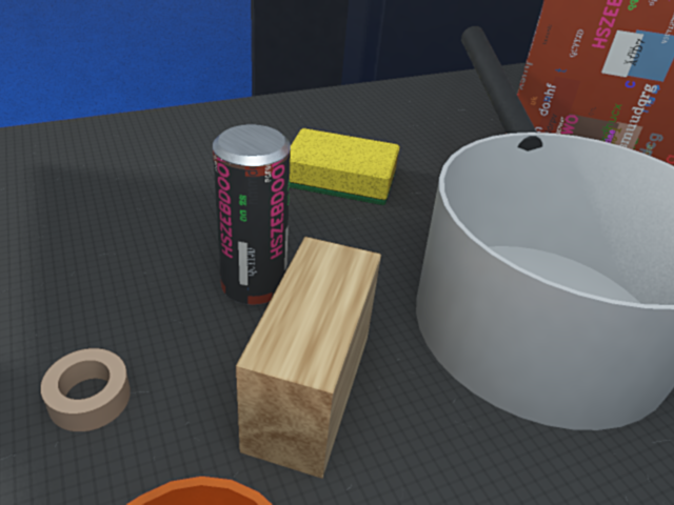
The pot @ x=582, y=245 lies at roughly 0.519 metres from the camera.
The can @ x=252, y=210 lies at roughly 0.397 metres from the camera.
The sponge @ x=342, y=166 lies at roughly 0.570 metres from the camera.
